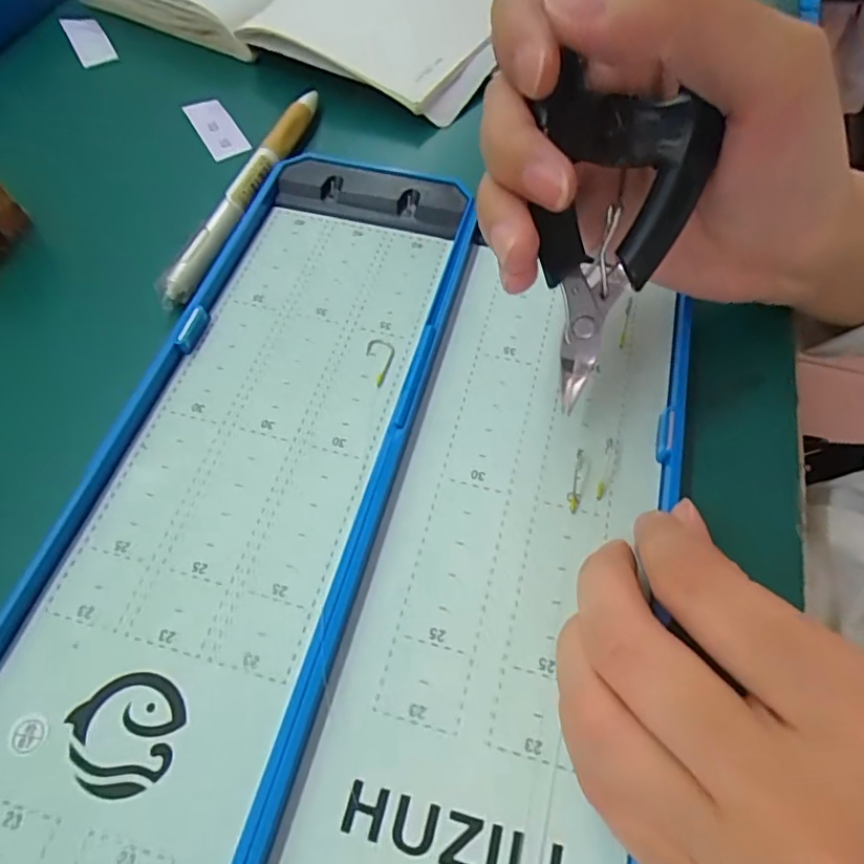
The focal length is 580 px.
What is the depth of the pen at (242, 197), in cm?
25.3
